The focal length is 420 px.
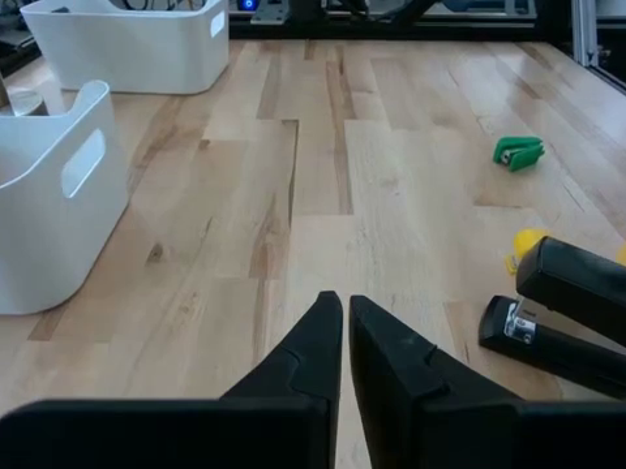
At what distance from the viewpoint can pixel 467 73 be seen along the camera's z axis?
529 millimetres

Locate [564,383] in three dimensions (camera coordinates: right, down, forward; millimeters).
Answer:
(119, 71, 199)

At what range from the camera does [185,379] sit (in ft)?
0.642

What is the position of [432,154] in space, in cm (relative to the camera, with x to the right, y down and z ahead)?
(10.3, -7.0, 36.9)

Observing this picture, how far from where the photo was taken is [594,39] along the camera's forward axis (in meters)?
0.569

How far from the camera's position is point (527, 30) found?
2.103 feet

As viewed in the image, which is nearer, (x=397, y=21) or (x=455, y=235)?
(x=455, y=235)

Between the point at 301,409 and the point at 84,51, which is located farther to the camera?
the point at 84,51

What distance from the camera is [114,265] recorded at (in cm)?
25.5

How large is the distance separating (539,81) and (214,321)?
0.492 metres

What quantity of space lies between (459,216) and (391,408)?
0.250 metres

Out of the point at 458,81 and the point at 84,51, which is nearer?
the point at 84,51

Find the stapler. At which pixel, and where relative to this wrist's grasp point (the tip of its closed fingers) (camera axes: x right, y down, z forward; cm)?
(616, 325), offset (12.1, 1.8, 7.0)

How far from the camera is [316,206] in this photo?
30.7cm

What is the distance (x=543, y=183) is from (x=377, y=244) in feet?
0.529

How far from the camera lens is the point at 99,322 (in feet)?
0.724

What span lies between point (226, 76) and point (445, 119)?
26.4cm

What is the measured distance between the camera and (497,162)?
1.181ft
